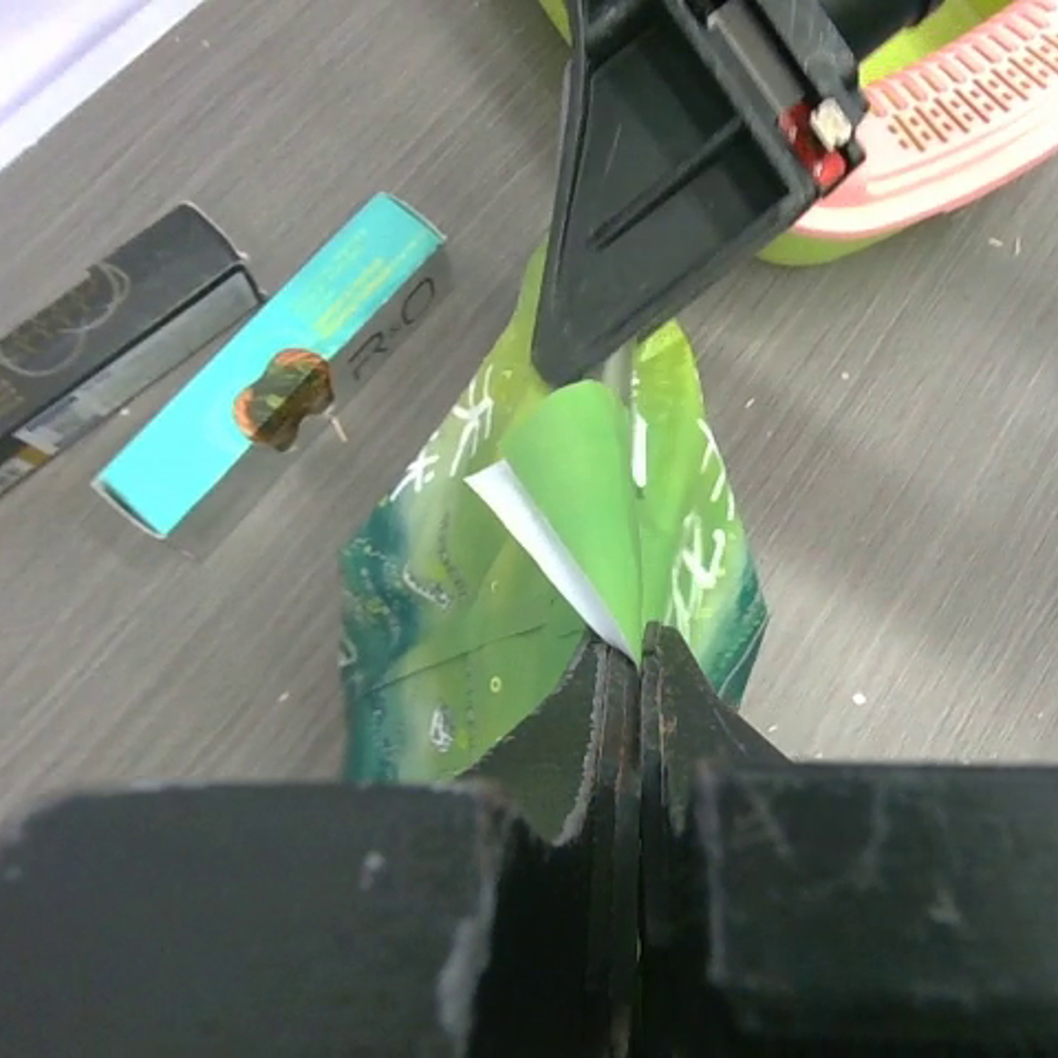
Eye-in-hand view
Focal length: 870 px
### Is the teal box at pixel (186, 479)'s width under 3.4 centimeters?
no

